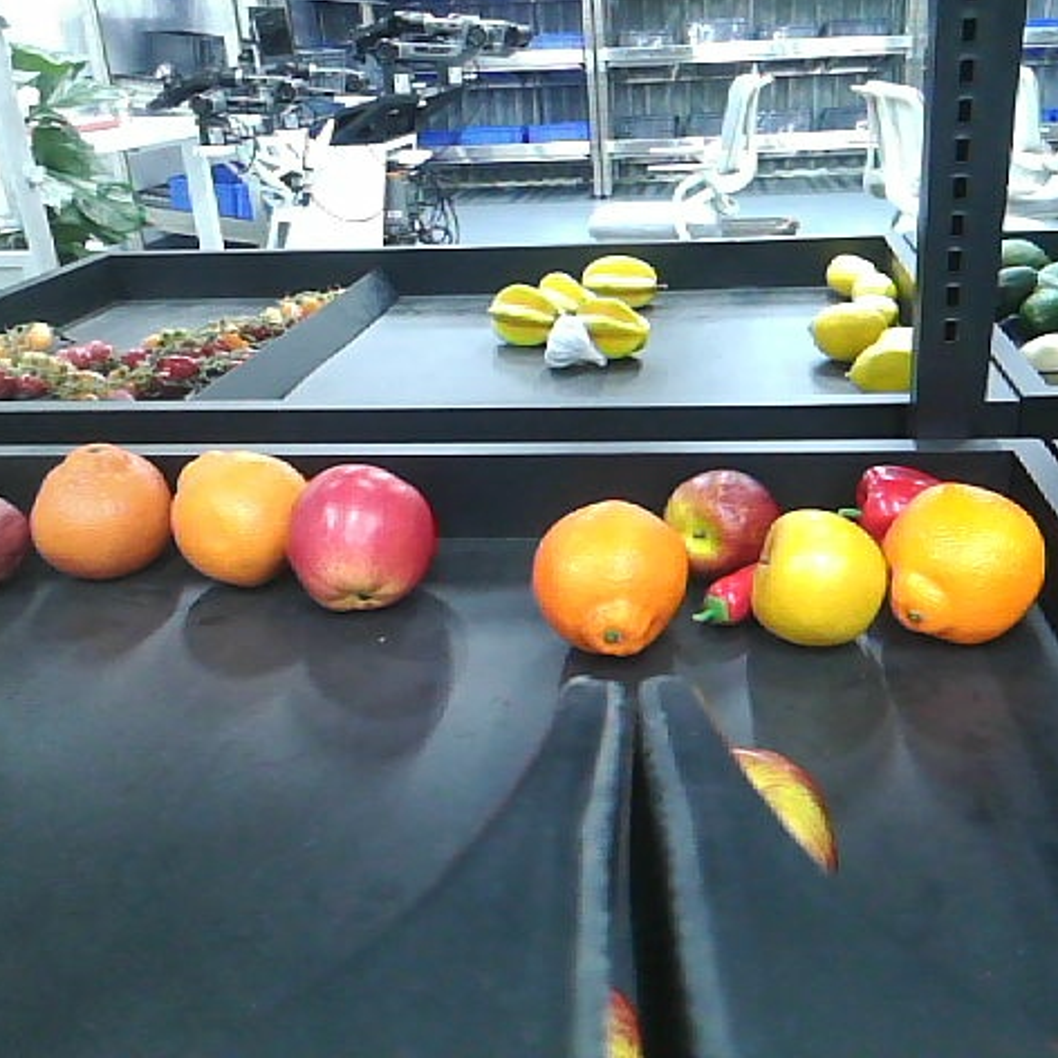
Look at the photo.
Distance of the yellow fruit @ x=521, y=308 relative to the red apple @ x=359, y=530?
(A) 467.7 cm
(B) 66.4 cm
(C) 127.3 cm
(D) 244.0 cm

B

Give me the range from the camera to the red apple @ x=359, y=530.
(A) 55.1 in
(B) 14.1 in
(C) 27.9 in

C

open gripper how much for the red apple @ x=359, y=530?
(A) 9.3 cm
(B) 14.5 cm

A

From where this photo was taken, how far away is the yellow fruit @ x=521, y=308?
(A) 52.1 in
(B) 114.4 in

A

